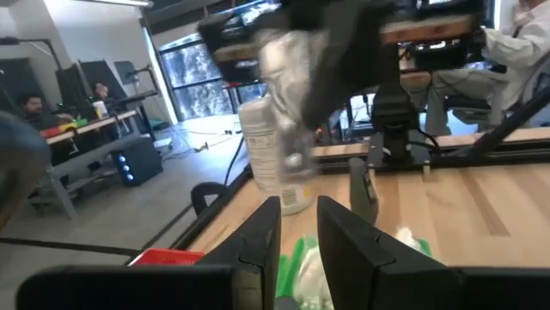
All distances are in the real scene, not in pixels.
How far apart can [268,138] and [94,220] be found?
310.1cm

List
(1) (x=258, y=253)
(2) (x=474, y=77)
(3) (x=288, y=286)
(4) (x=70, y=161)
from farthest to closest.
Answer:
1. (4) (x=70, y=161)
2. (2) (x=474, y=77)
3. (3) (x=288, y=286)
4. (1) (x=258, y=253)

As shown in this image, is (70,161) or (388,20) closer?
(388,20)

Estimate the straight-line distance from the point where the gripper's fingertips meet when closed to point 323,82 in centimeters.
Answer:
7.7

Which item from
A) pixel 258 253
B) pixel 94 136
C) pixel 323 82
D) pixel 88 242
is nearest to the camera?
pixel 258 253

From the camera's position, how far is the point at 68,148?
3209 mm

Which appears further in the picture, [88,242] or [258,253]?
[88,242]

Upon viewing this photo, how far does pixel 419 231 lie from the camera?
41.3 cm

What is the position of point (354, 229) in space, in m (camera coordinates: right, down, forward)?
(0.021, 0.020, 0.076)

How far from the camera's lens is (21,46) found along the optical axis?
3.797m

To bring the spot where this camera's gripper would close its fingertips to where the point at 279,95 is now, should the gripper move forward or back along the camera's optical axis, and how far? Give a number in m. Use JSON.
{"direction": "forward", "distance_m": 0.042}

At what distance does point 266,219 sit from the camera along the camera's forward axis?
0.082 m

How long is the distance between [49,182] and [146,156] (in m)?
1.057

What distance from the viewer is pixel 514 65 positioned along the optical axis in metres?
1.597

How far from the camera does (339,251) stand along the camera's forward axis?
7.8cm

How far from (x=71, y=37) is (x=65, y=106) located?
1578 mm

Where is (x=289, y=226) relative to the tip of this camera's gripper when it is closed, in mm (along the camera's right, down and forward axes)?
(12, 104, 388)

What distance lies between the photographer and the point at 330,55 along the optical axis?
0.156 metres

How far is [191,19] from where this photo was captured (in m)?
4.983

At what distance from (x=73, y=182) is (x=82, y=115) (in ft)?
2.780

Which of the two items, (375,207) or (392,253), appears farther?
(375,207)

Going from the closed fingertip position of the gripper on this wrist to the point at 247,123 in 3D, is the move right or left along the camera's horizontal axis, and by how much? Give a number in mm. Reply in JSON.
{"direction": "left", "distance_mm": 61}

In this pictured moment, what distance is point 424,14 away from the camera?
16.5 centimetres

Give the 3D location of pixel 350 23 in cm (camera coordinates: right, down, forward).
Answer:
(4.1, -7.4, 15.4)

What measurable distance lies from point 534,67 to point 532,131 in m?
1.469

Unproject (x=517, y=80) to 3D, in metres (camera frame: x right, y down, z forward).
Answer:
(1.459, -0.466, 1.666)

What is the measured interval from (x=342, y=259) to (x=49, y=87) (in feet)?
17.189
